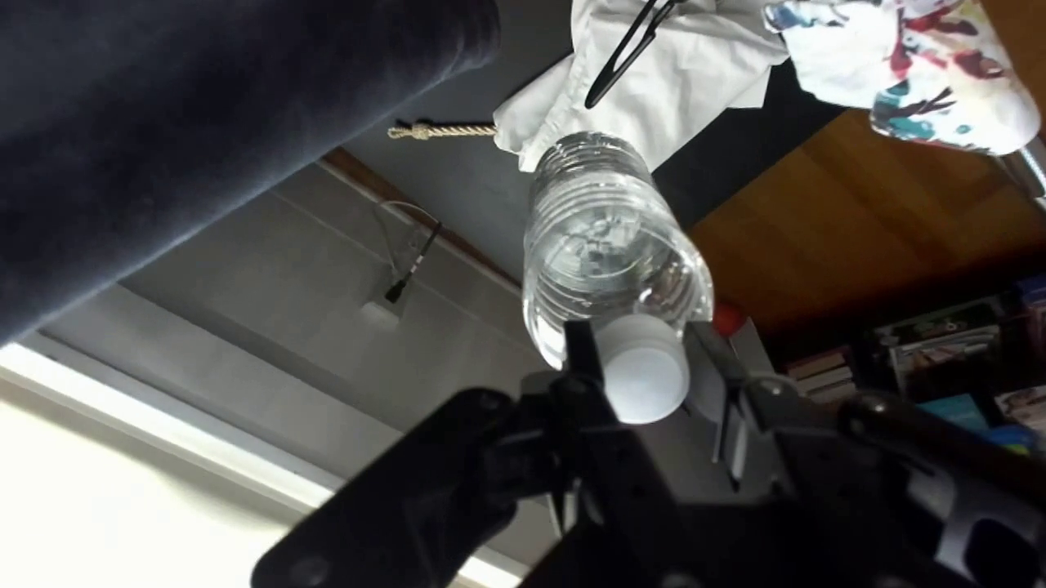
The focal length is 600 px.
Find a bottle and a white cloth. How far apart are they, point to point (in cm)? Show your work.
Bottle: at (615, 266), depth: about 19.8 cm
White cloth: at (699, 72), depth: about 69.2 cm
Offset across the image: about 30.1 cm
Depth offset = 69.2 - 19.8 = 49.4 cm
Distance = sqrt(offset across the image^2 + depth offset^2) = sqrt(30.1^2 + 49.4^2) = 57.8 cm
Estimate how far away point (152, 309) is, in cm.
84.0
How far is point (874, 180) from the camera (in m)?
1.375
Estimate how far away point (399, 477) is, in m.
0.098
